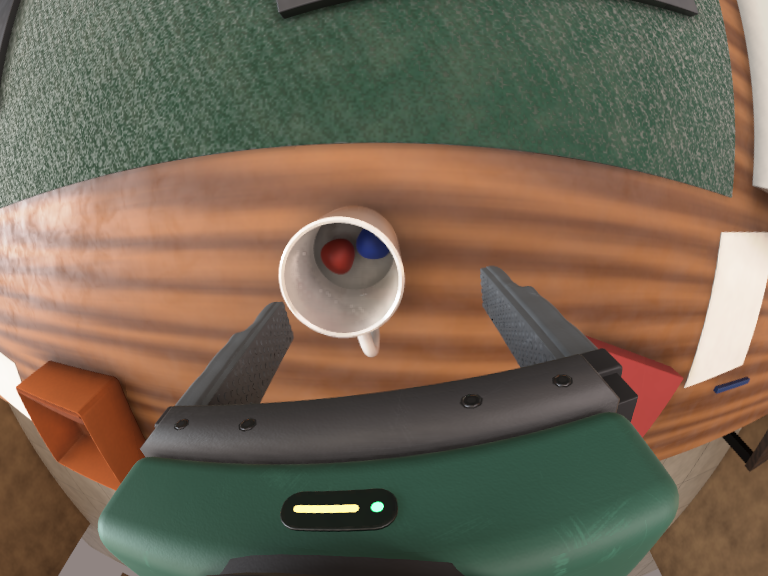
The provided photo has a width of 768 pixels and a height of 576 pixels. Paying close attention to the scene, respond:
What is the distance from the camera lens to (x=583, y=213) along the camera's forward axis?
0.304 meters

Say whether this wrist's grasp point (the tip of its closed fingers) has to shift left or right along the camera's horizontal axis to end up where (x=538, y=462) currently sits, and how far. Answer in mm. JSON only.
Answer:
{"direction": "right", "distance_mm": 26}

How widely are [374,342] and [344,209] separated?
0.115m

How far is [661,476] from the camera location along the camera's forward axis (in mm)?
34

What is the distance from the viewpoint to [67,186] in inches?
11.68

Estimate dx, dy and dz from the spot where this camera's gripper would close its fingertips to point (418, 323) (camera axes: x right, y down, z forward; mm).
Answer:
(37, 28, 163)

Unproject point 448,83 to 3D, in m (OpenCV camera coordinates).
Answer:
(0.058, -0.185, 0.262)

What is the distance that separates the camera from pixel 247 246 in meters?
0.324

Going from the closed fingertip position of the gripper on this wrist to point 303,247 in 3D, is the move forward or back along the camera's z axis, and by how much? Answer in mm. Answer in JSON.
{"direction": "forward", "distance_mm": 90}

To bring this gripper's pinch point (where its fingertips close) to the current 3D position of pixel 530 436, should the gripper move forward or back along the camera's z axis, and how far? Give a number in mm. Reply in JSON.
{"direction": "back", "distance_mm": 133}

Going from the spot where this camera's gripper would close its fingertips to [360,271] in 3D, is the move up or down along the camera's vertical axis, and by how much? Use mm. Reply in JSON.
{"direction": "up", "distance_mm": 25}

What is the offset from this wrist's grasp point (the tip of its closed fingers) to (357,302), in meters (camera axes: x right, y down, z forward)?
(-0.023, 0.004, 0.115)

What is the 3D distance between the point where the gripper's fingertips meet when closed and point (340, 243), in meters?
0.124

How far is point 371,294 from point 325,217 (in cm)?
10.3

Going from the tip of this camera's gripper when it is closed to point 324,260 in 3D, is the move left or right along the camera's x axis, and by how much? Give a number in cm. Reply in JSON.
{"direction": "left", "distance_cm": 5.2}

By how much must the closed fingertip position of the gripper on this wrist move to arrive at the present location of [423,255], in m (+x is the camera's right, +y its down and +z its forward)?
(0.039, -0.041, 0.139)

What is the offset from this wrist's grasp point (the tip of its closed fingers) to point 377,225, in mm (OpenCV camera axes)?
(-4, -53, 50)

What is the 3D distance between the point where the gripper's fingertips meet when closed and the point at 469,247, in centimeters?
16.6

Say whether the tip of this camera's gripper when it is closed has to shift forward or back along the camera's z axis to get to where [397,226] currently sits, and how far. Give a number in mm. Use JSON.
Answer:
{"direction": "forward", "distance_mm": 130}

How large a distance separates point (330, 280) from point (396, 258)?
119 mm
